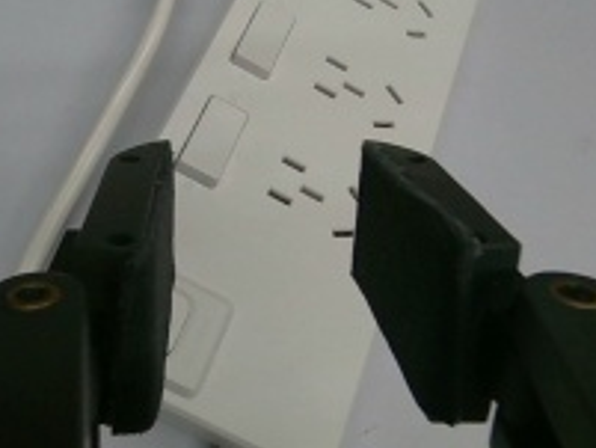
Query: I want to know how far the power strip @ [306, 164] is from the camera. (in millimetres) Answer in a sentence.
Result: From the viewpoint of this photo, the power strip @ [306, 164] is 208 millimetres away.
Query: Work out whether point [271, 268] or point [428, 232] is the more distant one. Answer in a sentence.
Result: Ranking point [271, 268] and point [428, 232] by depth, the farther comes out as point [271, 268].
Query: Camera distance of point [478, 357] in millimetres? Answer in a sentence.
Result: Point [478, 357] has a depth from the camera of 84 millimetres.
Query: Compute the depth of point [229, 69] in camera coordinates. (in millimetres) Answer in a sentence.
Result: The estimated depth of point [229, 69] from the camera is 208 millimetres.
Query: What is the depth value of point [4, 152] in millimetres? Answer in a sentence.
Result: In camera coordinates, point [4, 152] has a depth of 194 millimetres.
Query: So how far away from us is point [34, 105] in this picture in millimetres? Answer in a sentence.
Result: Point [34, 105] lies at roughly 202 millimetres from the camera.
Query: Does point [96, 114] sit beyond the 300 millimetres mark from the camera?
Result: no
